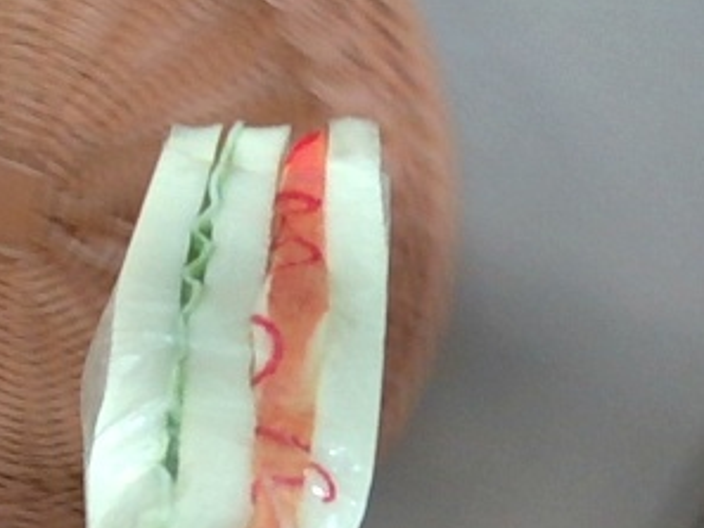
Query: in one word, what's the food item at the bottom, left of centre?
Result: sandwich
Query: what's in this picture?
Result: a wrapped sandwich with white bread and green, orange and red fillings sits over a round brown woven surface, with a plain grey surface to the right.
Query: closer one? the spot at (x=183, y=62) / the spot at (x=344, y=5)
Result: the spot at (x=344, y=5)
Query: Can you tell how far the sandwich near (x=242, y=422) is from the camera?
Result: 0.147 m
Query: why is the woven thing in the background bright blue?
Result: it isn't blue, it's brown.
